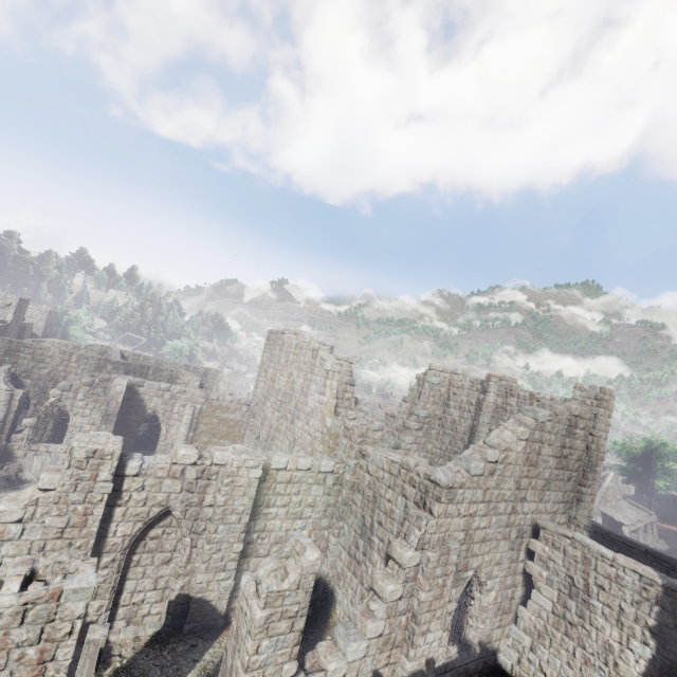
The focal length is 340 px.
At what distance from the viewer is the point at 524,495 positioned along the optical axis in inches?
529

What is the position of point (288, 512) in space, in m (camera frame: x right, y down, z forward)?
(-2.03, 7.02, 13.65)

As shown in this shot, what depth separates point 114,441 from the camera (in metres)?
10.8

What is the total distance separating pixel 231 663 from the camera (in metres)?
8.05

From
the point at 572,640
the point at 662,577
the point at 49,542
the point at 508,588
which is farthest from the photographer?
the point at 508,588

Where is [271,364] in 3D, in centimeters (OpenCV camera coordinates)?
(-537, 207, 2705)

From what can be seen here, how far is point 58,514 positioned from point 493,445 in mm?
14021

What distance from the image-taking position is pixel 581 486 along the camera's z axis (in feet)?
50.6

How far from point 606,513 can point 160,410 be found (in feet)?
130

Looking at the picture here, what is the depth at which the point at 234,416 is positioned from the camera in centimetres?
2653

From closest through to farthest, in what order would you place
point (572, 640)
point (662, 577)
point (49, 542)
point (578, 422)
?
point (49, 542)
point (662, 577)
point (572, 640)
point (578, 422)

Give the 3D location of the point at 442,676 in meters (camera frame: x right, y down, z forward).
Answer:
(3.51, 11.38, 11.40)

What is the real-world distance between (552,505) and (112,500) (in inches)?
665

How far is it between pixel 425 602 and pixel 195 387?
78.5ft

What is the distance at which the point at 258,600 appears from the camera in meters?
7.90

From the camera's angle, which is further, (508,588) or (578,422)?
(578,422)

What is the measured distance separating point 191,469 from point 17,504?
179 inches

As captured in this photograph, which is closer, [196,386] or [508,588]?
[508,588]

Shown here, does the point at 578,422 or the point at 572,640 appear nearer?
the point at 572,640

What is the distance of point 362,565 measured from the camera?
13.1 m

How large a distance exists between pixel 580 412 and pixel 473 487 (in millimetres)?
7309

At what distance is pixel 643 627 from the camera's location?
408 inches

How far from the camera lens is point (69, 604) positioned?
5824 mm
